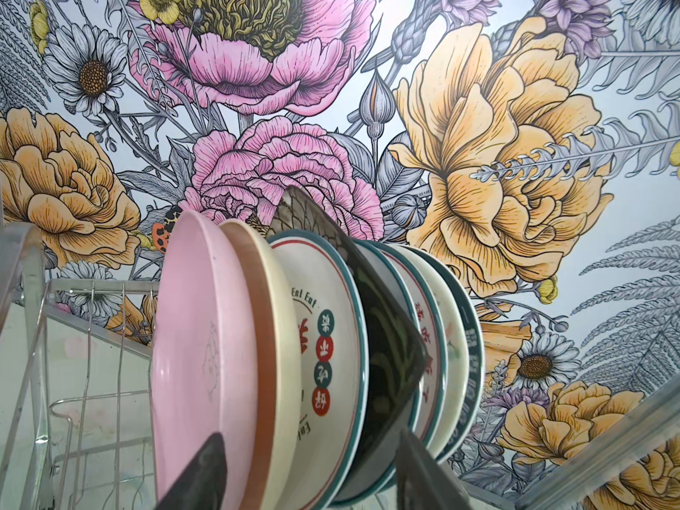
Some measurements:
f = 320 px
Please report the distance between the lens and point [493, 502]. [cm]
70.5 centimeters
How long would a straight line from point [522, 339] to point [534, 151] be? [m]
0.292 meters
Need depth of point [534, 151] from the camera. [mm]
467 millimeters
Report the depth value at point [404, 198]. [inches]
19.6 inches
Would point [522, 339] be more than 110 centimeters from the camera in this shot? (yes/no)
No
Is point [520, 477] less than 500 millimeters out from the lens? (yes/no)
No
